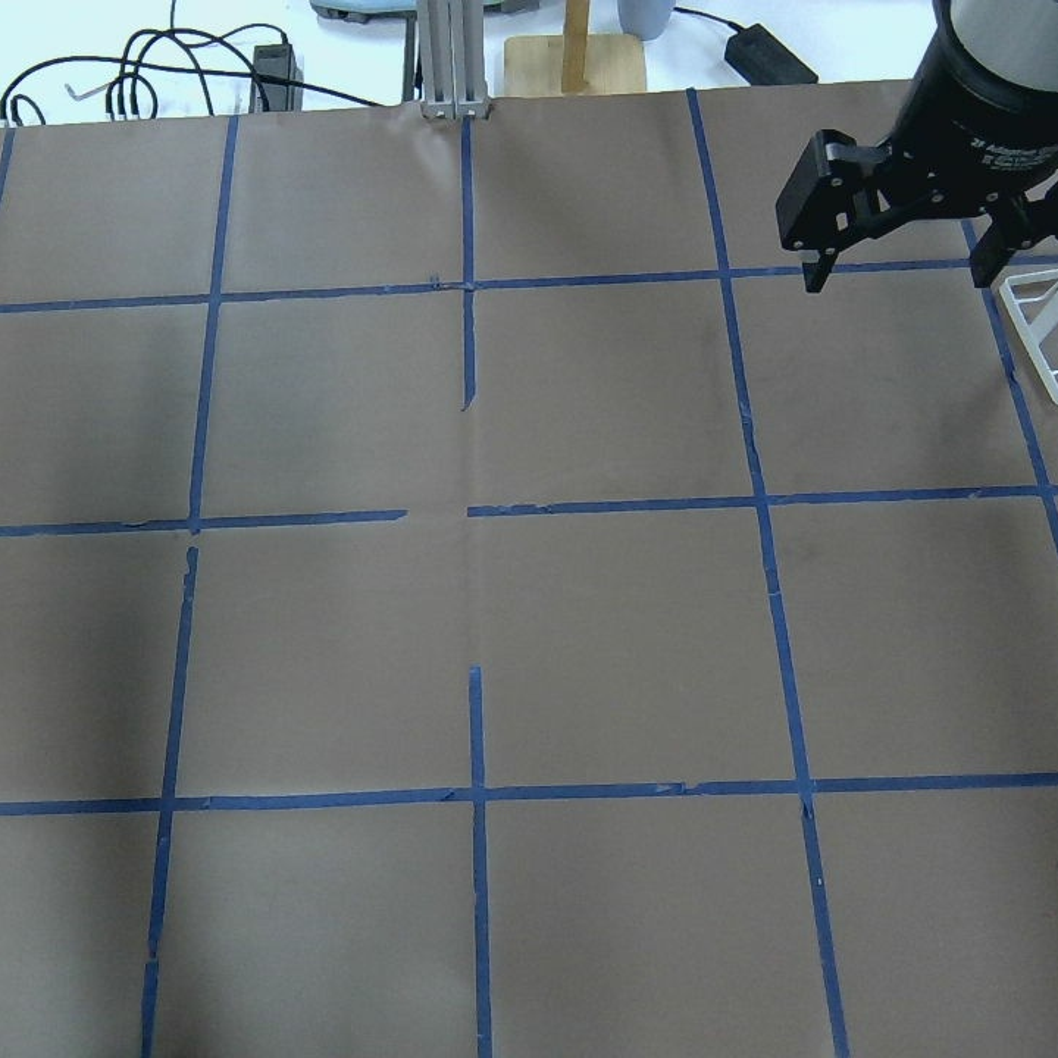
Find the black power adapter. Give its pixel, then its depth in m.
(753, 52), 1.160 m
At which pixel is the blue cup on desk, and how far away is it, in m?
(645, 19), 1.179 m
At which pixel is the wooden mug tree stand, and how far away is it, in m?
(575, 62), 1.149 m
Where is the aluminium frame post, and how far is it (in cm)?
(453, 77), 101.8 cm
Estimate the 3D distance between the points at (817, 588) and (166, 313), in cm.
64.6
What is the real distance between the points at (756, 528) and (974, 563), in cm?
17.5
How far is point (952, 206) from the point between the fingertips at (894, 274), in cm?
7.4
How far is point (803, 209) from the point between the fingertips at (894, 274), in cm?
10.4
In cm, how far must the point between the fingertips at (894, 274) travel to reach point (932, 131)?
14.2
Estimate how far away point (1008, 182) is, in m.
0.45
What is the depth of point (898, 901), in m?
0.74
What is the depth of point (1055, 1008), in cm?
70.9
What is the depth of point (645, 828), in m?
0.77
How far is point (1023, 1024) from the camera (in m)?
0.70
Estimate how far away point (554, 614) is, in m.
0.84
